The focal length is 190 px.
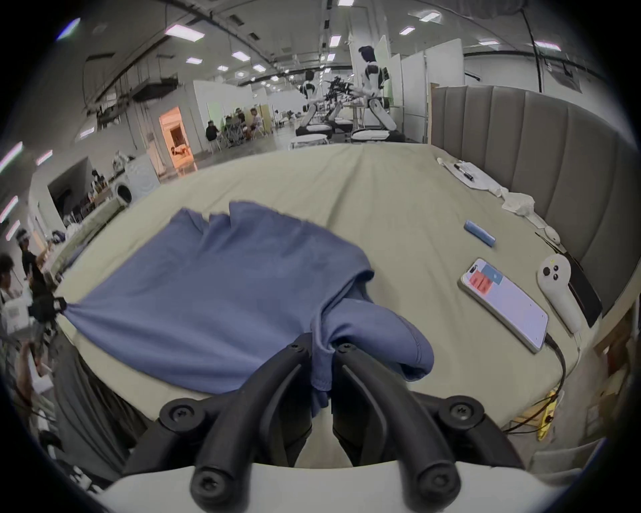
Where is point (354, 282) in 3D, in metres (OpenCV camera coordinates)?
(0.033, 0.026, 0.185)

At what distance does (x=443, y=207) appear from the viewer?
0.331 metres

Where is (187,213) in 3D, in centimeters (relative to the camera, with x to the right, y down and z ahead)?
(-34.5, -11.3, 40.8)

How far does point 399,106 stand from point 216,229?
14.432 feet

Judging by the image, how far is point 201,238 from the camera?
1.021 ft

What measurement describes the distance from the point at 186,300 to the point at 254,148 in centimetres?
537.8

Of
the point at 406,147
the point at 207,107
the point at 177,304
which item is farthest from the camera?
the point at 207,107

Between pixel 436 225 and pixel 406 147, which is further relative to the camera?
pixel 406 147

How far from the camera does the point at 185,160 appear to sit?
17.970 feet

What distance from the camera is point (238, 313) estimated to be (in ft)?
0.579

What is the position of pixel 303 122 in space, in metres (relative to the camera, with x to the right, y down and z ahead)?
(-0.336, -2.711, 3.211)

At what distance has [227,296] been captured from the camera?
0.194 m

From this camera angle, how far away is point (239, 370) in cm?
13.1

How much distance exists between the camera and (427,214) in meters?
0.317

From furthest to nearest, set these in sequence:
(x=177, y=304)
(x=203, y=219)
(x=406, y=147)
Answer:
(x=406, y=147) > (x=203, y=219) > (x=177, y=304)

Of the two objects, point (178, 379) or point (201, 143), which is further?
point (201, 143)

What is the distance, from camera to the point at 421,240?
0.872ft

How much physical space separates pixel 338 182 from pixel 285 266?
319 mm

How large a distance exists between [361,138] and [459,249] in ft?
7.678

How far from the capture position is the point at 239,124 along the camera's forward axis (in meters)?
4.854

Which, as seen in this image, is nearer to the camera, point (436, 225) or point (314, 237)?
point (314, 237)

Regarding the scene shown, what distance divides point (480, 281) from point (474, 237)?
4.59 inches

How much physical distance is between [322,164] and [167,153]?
26.885 feet
